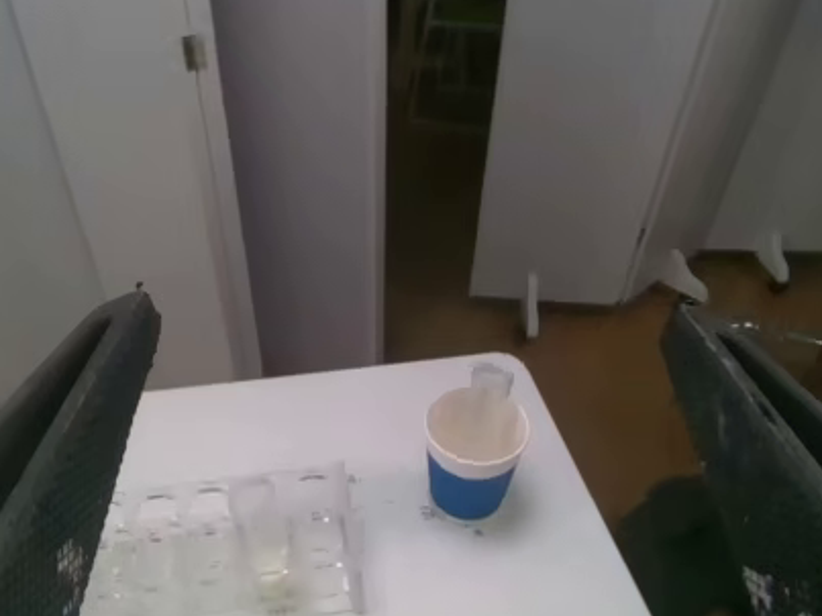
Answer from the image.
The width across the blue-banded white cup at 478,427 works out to 6.5 cm.
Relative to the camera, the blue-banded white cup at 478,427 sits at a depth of 48.9 cm.
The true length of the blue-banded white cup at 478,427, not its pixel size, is 10.1 cm.
